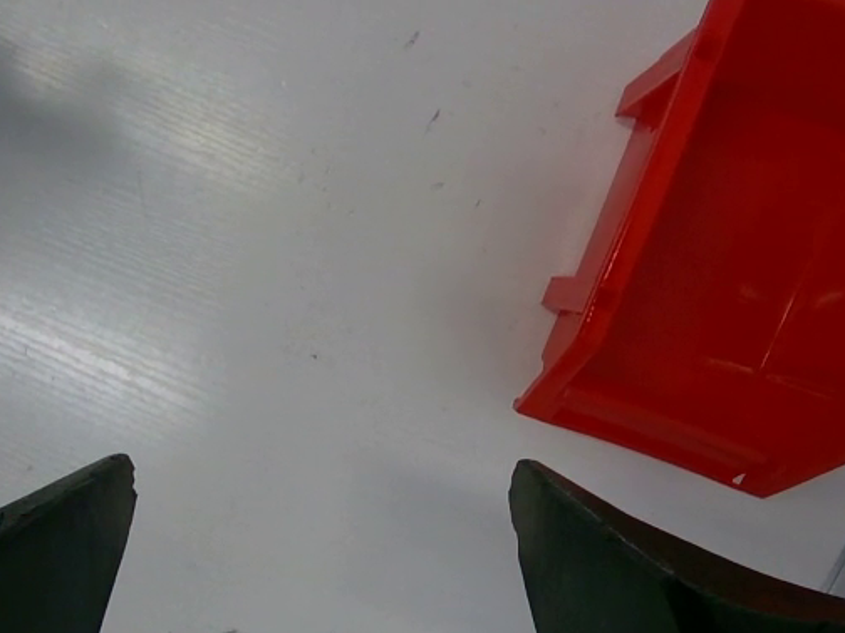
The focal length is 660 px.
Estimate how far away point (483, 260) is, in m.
0.312
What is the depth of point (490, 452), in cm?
32.8
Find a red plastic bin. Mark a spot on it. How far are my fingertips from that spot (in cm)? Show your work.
Where the fingertips would meet: pixel (319, 472), depth ≈ 14.9 cm
Red plastic bin: pixel (705, 350), depth ≈ 31.1 cm
Forward = object depth - fingertip depth = 31.1 - 14.9 = 16.2 cm
Right of the fingertips ≈ 17.7 cm
Down from the fingertips ≈ -3.7 cm
Straight-line distance = √(forward² + right² + down²) = √(16.2² + 17.7² + (-3.7)²) = 24.3 cm
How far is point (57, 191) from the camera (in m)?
0.318
